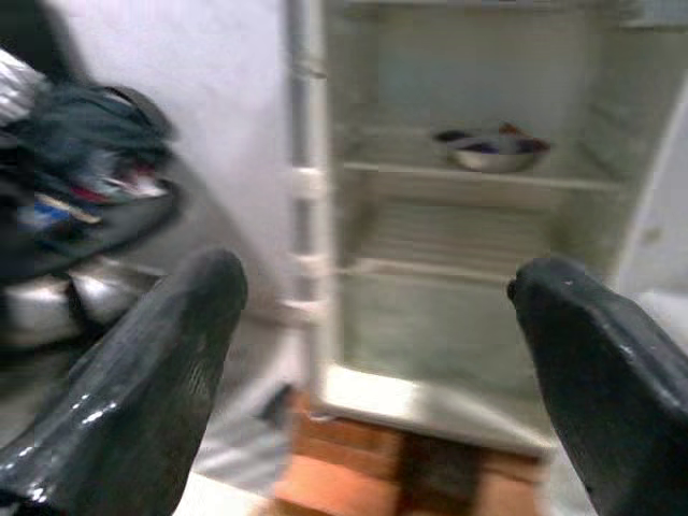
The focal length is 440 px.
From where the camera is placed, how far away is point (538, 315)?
0.291 feet

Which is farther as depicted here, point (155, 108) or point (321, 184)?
point (155, 108)

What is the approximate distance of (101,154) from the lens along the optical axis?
0.878 meters

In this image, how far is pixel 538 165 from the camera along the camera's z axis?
0.561 meters

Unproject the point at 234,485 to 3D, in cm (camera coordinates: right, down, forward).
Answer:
(-21.4, 45.7, 83.6)

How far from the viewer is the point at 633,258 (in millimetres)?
365

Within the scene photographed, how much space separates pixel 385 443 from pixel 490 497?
187 millimetres

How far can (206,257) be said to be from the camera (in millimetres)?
90

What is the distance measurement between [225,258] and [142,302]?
0.91 inches

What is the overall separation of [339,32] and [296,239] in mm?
268

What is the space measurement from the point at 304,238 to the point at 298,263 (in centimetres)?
4.2

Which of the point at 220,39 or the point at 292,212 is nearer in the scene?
the point at 292,212

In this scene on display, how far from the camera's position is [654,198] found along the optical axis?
34.1 centimetres

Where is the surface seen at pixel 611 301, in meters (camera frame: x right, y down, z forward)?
(0.046, 0.008, 0.073)

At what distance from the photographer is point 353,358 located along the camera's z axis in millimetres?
777

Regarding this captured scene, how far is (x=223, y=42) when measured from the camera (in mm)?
926

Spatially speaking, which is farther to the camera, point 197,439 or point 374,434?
point 374,434

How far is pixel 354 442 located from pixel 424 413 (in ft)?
0.494

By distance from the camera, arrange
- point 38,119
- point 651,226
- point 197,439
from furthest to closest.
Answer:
point 38,119 → point 651,226 → point 197,439

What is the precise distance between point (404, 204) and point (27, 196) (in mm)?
710

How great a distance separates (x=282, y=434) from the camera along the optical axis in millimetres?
930

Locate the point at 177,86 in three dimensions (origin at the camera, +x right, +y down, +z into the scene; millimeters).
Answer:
(-395, -396, 1016)

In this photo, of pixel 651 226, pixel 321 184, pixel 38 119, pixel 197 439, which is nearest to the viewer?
pixel 197 439
